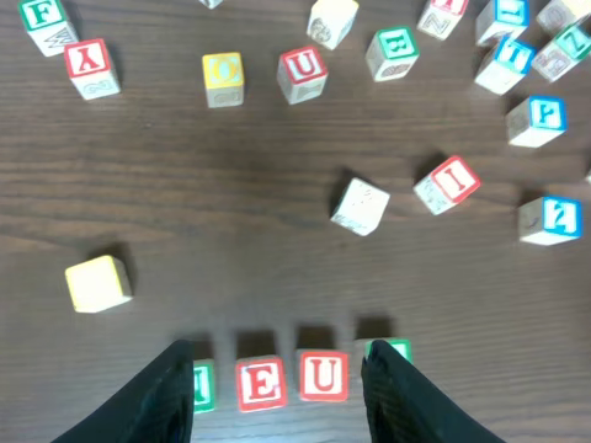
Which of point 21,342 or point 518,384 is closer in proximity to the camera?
point 21,342

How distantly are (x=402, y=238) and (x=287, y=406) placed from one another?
0.155 meters

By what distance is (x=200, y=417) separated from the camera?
0.897ft

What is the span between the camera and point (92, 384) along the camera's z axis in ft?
0.881

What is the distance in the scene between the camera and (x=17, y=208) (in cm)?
28.9

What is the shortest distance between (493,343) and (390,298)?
8.6 centimetres

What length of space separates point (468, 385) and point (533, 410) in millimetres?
53

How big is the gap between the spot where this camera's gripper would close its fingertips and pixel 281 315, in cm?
20.6

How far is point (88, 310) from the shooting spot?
25.8cm

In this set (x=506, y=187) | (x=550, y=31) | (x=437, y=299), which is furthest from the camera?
(x=550, y=31)

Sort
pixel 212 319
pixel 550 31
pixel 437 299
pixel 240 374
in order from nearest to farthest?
pixel 240 374 < pixel 212 319 < pixel 437 299 < pixel 550 31

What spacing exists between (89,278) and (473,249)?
0.290 m

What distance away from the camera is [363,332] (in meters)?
0.303

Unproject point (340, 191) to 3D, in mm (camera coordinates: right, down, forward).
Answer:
(36, -24, 327)

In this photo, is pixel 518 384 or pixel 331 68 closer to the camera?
pixel 518 384

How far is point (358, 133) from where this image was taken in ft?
1.122

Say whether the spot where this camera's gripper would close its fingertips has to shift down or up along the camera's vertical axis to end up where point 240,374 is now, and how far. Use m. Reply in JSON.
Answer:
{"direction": "down", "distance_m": 0.065}

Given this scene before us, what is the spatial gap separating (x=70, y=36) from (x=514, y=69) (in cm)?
36.6

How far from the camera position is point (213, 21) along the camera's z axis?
35.1 centimetres

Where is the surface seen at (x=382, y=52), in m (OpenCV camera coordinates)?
(0.071, -0.139, 0.330)

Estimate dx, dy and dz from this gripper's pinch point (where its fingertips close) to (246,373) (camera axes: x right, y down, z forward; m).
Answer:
(-0.026, 0.064, 0.162)

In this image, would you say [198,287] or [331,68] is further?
[331,68]

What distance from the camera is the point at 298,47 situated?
355 millimetres

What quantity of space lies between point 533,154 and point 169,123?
315mm

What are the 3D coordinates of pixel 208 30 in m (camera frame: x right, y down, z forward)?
(-0.077, -0.169, 0.348)

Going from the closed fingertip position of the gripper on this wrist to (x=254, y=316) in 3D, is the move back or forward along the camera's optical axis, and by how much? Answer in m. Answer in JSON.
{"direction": "forward", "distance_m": 0.200}

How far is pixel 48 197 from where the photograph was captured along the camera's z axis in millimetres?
294
